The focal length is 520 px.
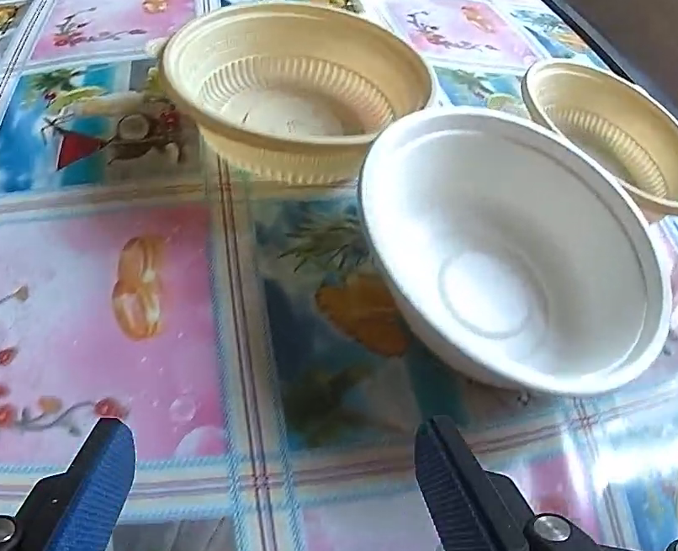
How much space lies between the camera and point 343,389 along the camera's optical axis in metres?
0.205

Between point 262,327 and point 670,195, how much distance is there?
29.1 centimetres

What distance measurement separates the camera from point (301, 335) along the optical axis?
0.709 ft

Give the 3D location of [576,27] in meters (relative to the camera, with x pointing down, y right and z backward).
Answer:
(-0.283, 0.282, -0.506)

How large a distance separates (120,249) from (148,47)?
186 millimetres

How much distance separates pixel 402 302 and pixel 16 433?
0.504 ft

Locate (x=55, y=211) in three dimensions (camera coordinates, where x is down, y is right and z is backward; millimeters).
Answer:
(-33, -140, -229)

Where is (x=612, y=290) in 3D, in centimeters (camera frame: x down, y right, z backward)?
(0.6, 13.4, -22.7)

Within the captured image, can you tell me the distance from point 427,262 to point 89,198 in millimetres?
171

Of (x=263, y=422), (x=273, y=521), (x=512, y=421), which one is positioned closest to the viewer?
(x=273, y=521)

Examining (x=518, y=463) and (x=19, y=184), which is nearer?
(x=518, y=463)

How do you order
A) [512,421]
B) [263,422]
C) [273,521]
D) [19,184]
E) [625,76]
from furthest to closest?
[625,76] > [19,184] > [512,421] > [263,422] > [273,521]

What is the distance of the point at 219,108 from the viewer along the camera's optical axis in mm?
289

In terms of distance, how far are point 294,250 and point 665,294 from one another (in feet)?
0.572

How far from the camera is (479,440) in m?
0.203

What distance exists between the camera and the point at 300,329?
8.55 inches

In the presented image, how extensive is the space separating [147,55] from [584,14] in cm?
53.9

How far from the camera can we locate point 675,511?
0.196 meters

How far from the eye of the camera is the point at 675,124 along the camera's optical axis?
1.028ft

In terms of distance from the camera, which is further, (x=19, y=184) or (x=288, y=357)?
(x=19, y=184)

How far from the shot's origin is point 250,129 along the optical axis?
0.209 metres

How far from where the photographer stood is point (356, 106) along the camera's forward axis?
305 mm

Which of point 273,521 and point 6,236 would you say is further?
point 6,236
